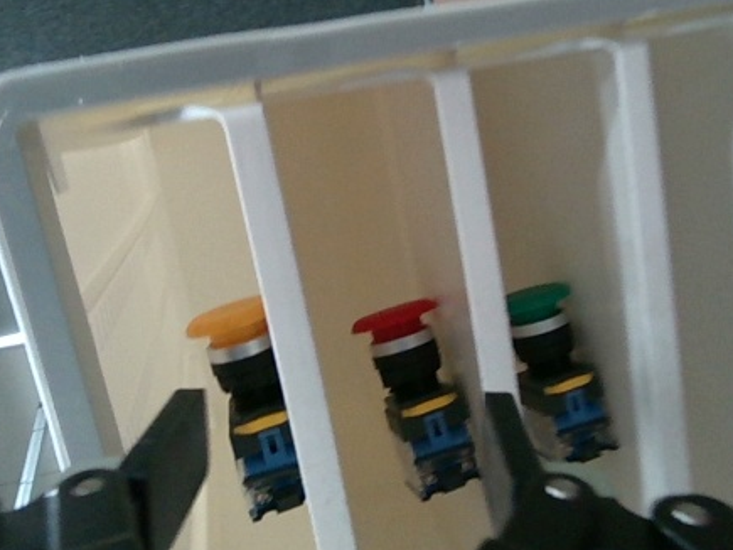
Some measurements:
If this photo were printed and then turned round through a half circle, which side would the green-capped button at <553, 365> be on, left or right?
left
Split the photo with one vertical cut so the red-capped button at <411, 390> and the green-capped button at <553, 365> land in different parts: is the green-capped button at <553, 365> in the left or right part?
right
